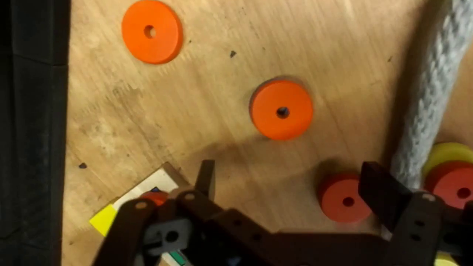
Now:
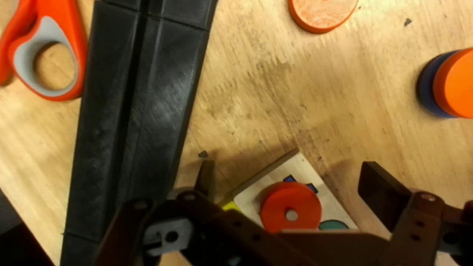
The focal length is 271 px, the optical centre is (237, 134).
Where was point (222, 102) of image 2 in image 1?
[90, 122]
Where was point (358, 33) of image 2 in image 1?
[193, 63]
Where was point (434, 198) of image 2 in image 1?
on the gripper
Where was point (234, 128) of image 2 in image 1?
[104, 144]
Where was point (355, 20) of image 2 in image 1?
[188, 52]
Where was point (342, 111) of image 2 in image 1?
[191, 130]
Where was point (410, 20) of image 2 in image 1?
[234, 52]
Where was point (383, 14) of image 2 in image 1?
[211, 47]
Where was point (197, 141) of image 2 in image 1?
[76, 154]
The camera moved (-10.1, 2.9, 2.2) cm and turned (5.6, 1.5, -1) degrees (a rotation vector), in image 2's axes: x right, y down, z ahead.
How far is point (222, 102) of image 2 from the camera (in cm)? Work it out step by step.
In image 1: (90, 122)
Lens distortion: small
With the camera's turn undone = (90, 122) rotated by (-5.6, -1.5, 1) degrees = (81, 146)
Disparity in x = 81 - 222 = -141 px
Pixels from centre = 81 - 237 = -156 px
Depth = (focal length * move right - pixels from centre * move ahead) / disparity = (271 * (-10.1) - (-156) * 2.2) / (-141) = (-2737.1 - (-343.2)) / (-141) = -2393.9 / (-141) = 17.0 cm
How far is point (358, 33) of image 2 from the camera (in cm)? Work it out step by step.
In image 1: (193, 63)
Lens distortion: small
With the camera's turn undone = (193, 63) rotated by (-5.6, -1.5, 1) degrees = (188, 90)
Disparity in x = 188 - 358 = -170 px
Pixels from centre = 188 - 237 = -49 px
Depth = (focal length * move right - pixels from centre * move ahead) / disparity = (271 * (-10.1) - (-49) * 2.2) / (-170) = (-2737.1 - (-107.8)) / (-170) = -2629.3 / (-170) = 15.5 cm
